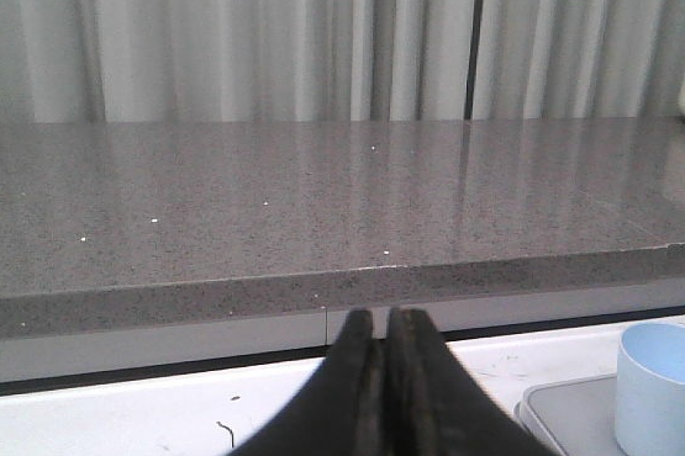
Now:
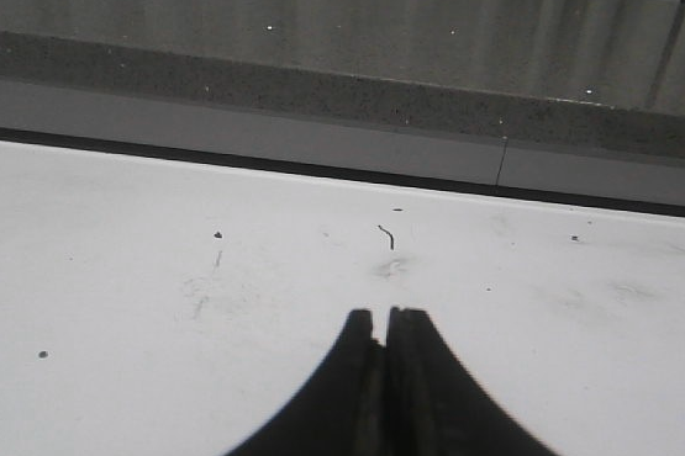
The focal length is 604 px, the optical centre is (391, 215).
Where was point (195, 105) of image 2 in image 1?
[13, 340]
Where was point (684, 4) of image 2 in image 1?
[467, 121]
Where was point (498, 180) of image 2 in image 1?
[326, 339]
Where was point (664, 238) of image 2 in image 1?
[472, 365]
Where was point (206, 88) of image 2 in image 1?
[22, 323]
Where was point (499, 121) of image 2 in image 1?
[314, 295]
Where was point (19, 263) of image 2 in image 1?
out of view
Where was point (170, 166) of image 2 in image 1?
out of view
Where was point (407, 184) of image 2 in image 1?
[243, 364]
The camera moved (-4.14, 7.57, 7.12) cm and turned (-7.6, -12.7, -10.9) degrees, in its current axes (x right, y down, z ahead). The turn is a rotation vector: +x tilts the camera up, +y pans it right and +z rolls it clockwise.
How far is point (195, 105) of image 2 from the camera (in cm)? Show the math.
In image 1: (13, 340)
Lens distortion: small
Corrected for the turn = (13, 340) rotated by (7.6, 12.7, 10.9) degrees = (174, 197)
Parallax in y = 197 - 105 = 92 px
Pixels from centre = 197 - 215 = -18 px
Depth = (focal length * move down - pixels from centre * move ahead) / parallax = (604 * 7.57 - (-18) * 7.12) / 92 = (4572.28 - (-128.16)) / 92 = 4700.44 / 92 = 51.1 cm
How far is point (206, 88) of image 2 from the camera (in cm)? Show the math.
In image 1: (22, 323)
Lens distortion: small
Corrected for the turn = (22, 323) rotated by (7.6, 12.7, 10.9) degrees = (183, 183)
Parallax in y = 183 - 88 = 95 px
Pixels from centre = 183 - 215 = -32 px
Depth = (focal length * move down - pixels from centre * move ahead) / parallax = (604 * 7.57 - (-32) * 7.12) / 95 = (4572.28 - (-227.84)) / 95 = 4800.12 / 95 = 50.5 cm
